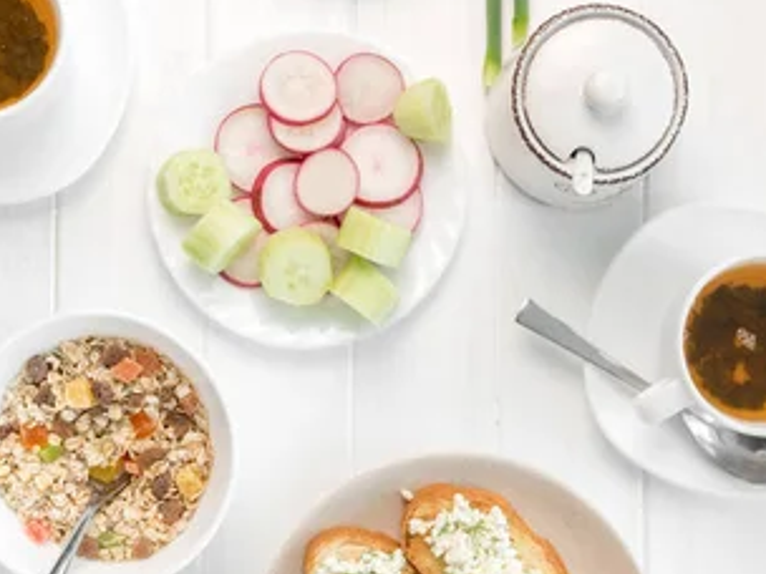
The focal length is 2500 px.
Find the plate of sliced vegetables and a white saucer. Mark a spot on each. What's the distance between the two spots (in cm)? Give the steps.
Plate of sliced vegetables: pixel (308, 190), depth ≈ 123.8 cm
White saucer: pixel (255, 303), depth ≈ 125.0 cm
Gap across the image ≈ 6.2 cm
Depth gap = 125.0 - 123.8 = 1.2 cm
Total distance = √(gap across the image² + depth gap²) = √(6.2² + 1.2²) = 6.3 cm
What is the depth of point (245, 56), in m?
1.254
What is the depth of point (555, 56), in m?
1.170
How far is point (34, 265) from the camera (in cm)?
126.8
